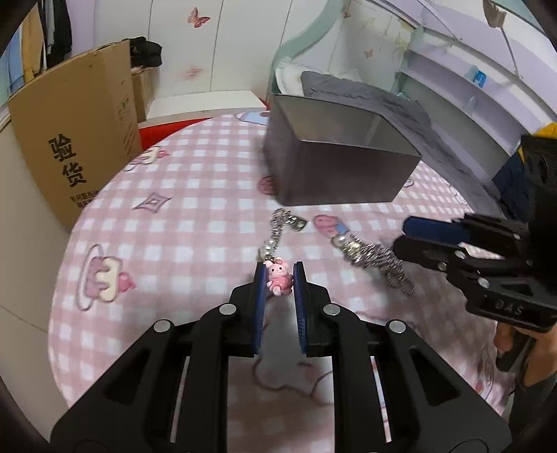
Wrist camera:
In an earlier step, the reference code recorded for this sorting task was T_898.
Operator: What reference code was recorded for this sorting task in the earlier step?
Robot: T_898
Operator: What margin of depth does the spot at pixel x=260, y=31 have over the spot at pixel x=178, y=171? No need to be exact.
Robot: 0.72 meters
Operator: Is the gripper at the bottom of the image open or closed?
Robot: Closed on a small object
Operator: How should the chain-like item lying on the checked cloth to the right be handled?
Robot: Gently, without tangling or pulling it
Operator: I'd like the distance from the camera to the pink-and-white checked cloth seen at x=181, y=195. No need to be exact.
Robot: 0.17 meters
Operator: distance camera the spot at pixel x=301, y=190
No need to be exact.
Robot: 0.18 meters
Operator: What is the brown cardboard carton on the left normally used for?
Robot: Packing, storing or shipping goods
